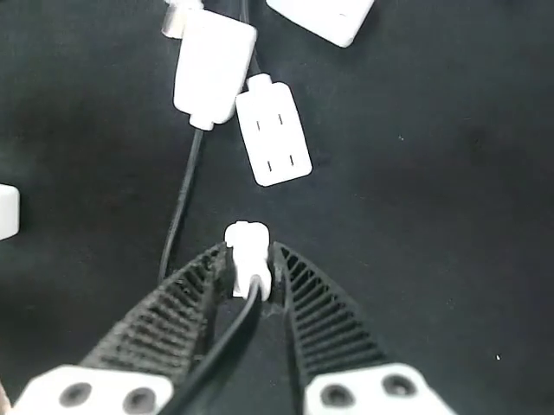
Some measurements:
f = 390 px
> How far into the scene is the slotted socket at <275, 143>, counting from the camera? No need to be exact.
approx. 21 cm
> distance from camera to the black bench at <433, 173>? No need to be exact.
approx. 23 cm
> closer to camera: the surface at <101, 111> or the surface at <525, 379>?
the surface at <101, 111>
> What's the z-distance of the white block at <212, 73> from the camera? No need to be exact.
approx. 20 cm
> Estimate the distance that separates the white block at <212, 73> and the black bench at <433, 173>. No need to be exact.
approx. 13 cm
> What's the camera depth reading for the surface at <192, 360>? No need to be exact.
approx. 9 cm
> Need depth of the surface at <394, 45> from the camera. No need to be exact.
approx. 21 cm
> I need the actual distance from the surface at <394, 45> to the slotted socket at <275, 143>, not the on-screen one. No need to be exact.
approx. 8 cm
